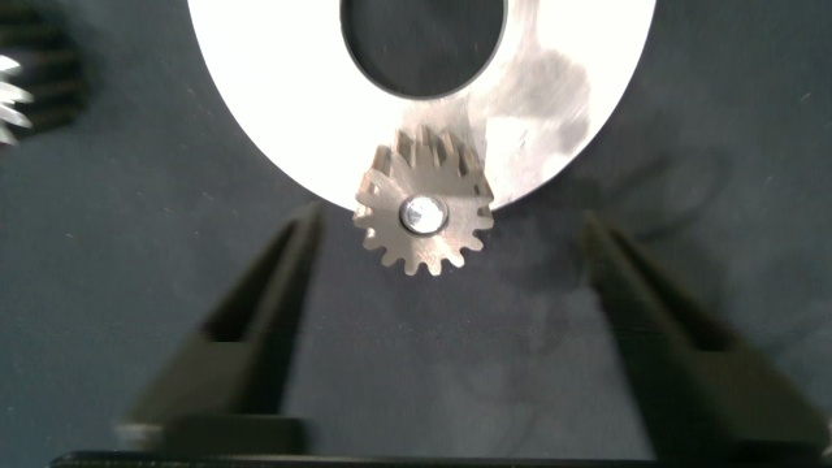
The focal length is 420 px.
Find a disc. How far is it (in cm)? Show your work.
Pixel: (529, 111)
Edge pixels: (226, 105), (615, 105)
Size in pixels = 615 - 226 = 389 px
True size ≈ 12.9 cm
Depth = focal length × true size / size in pixels = 420 × 12.9 / 389 = 13.9 cm
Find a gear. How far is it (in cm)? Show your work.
Pixel: (423, 196)
Edge pixels: (364, 175), (485, 229)
Size in pixels = √((485 - 364)² + (229 - 175)²) = 133 px
True size ≈ 3.7 cm
Depth = focal length × true size / size in pixels = 420 × 3.7 / 133 = 11.7 cm
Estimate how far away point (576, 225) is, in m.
0.167
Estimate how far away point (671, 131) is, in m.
0.151
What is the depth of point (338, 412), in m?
0.214
